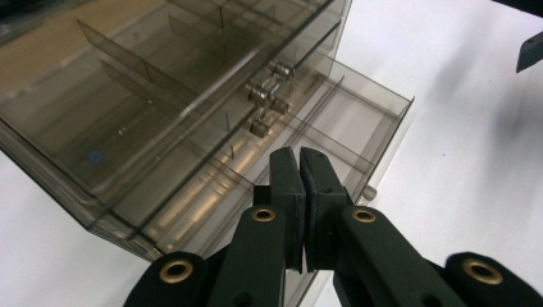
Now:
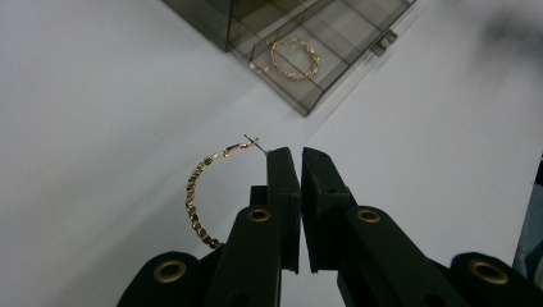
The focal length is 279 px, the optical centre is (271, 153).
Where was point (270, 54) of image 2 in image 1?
hidden
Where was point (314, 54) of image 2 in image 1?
hidden
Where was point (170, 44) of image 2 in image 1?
[101, 267]
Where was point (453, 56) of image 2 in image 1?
[459, 180]
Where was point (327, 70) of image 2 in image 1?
hidden
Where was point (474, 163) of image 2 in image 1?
out of view
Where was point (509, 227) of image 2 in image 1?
out of view
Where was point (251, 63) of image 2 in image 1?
hidden
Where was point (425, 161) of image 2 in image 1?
out of view
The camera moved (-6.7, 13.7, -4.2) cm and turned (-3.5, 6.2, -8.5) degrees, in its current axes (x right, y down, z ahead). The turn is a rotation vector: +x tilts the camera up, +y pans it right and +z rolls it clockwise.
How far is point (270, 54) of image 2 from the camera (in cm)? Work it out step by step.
Match in image 1: hidden, so can't triangulate
Depth by eye ≈ 24.2 cm
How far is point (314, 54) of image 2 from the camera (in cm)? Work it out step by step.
Match in image 1: hidden, so can't triangulate
Depth by eye ≈ 25.4 cm
